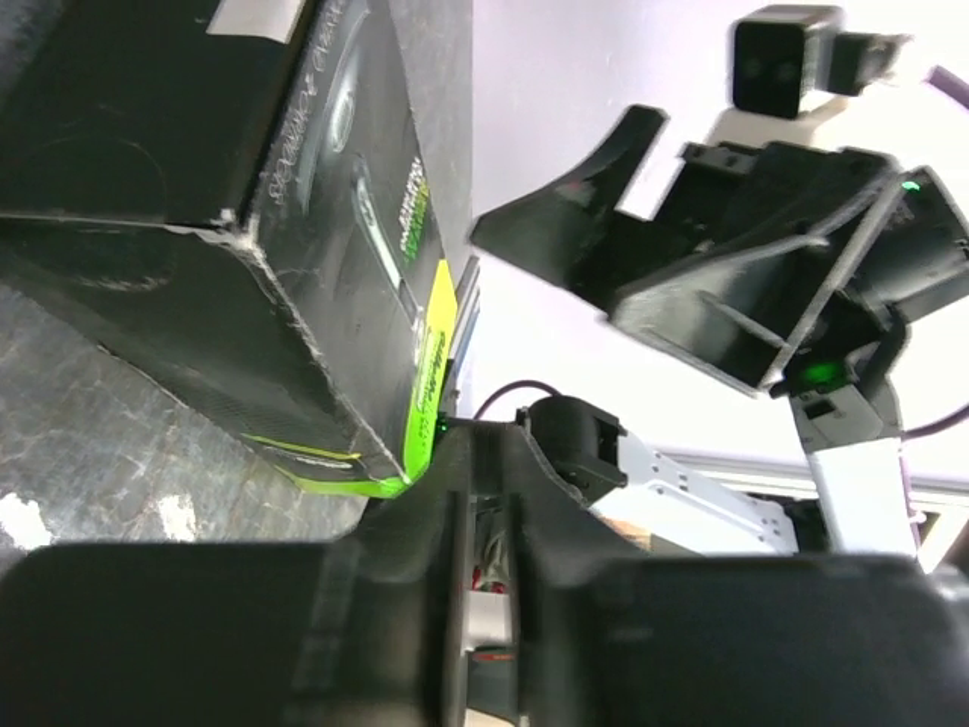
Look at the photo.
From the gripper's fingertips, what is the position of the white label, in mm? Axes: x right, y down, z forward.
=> (-42, -78, -48)
